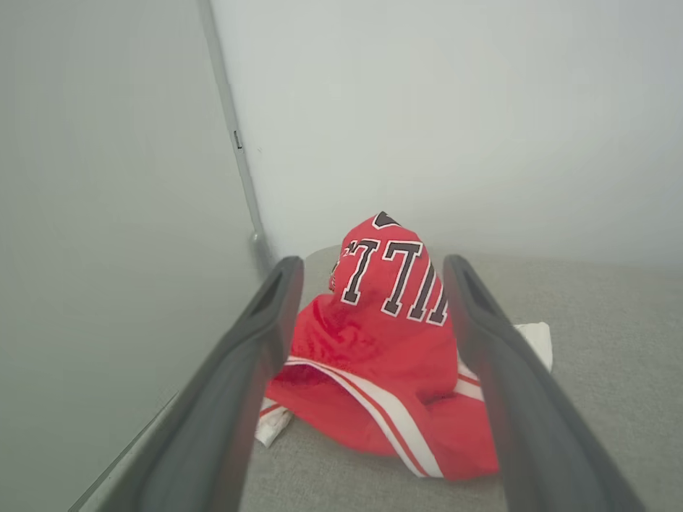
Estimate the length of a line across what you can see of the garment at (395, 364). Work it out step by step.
Real size ≈ 14.6 cm
Opposite edges: (376, 454), (422, 243)
Size in pixels = √((422 - 376)² + (454 - 243)²) = 216 px
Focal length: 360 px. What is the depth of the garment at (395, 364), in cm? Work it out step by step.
Distance = focal length · real size / size in pixels = 360 · 14.6 / 216 = 24.3 cm
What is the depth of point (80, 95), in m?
0.429
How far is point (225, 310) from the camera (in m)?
0.727
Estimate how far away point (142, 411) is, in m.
0.557
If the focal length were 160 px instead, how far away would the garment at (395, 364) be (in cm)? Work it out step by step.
Distance = focal length · real size / size in pixels = 160 · 14.6 / 216 = 10.8 cm
